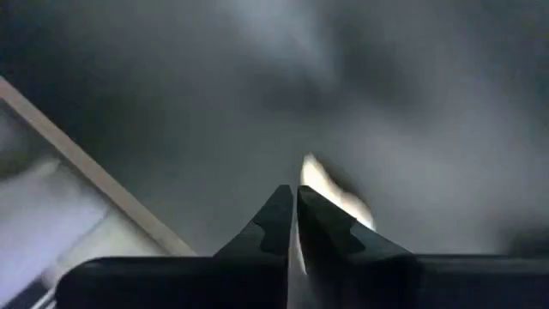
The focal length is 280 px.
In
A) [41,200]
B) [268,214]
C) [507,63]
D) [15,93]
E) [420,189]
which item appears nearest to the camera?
[268,214]

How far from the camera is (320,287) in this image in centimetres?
7.5

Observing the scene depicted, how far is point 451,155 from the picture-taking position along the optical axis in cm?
16.2

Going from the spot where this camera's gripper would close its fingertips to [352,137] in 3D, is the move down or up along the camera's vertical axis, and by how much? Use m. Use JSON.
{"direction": "up", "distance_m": 0.029}

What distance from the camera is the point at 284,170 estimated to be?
0.604 feet

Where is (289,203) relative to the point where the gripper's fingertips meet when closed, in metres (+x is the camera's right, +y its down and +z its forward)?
(-0.005, -0.003, -0.021)

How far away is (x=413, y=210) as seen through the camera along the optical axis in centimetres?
18.0

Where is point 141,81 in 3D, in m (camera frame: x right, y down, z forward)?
(-0.083, -0.046, 0.176)

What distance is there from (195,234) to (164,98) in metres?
0.106

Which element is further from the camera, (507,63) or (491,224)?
(491,224)

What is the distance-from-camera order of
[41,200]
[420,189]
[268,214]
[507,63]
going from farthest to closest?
[41,200], [420,189], [507,63], [268,214]

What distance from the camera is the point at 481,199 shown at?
169 millimetres

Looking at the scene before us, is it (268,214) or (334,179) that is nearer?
(268,214)

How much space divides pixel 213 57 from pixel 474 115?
150 mm

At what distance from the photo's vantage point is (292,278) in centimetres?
21.7

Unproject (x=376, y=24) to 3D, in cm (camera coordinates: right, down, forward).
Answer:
(5.3, -6.7, 14.3)

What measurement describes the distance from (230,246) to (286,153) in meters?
0.120

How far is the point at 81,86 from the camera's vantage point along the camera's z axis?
18.5 centimetres

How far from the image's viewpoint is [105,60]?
17.5 centimetres

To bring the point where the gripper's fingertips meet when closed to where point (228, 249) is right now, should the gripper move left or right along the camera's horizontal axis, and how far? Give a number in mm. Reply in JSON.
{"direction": "left", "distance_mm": 20}

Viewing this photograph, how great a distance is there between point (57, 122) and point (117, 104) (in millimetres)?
54

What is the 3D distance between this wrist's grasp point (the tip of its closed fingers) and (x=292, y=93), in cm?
7.7

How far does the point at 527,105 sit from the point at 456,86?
0.122 feet

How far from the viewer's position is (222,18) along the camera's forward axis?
154 mm

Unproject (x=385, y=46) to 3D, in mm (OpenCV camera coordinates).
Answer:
(59, -57, 147)

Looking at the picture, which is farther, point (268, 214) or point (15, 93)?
point (15, 93)

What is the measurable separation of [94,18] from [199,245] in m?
0.170
